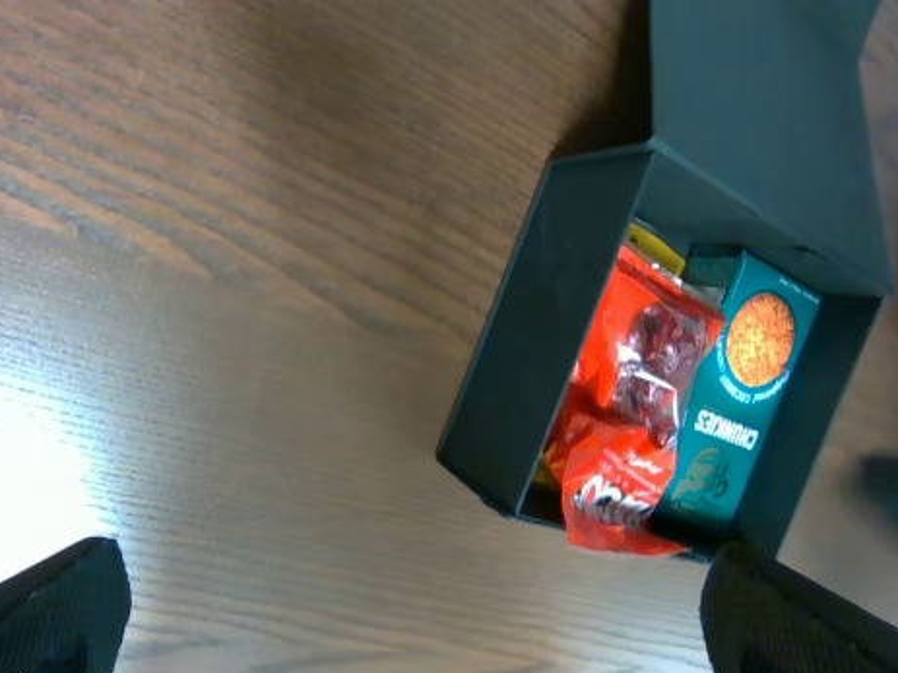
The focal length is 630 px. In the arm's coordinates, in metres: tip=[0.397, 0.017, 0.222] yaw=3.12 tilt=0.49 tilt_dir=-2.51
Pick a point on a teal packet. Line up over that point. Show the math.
Teal packet: pixel (769, 303)
Spot straight below the gripper: (220, 345)
Offset right in the image ≈ 0.309 m
Offset up in the image ≈ 0.016 m
Image right, in the arm's axes = (cos(yaw), sin(yaw)) = (cos(3.12), sin(3.12)) = (-1.000, 0.022)
Image up, in the arm's axes = (-sin(yaw), cos(yaw)) = (-0.022, -1.000)
Move = offset right * image right + offset up * image up = 0.309 * (-1.000, 0.022) + 0.016 * (-0.022, -1.000) = (-0.309, -0.009) m
Goal = tip + move = (0.397, 0.017) + (-0.309, -0.009) = (0.088, 0.008) m
Length of the move = sqrt((-0.309)^2 + (-0.009)^2) = 0.309 m
Lined up to begin with (within 0.02 m)? 0.309 >= 0.02, so no
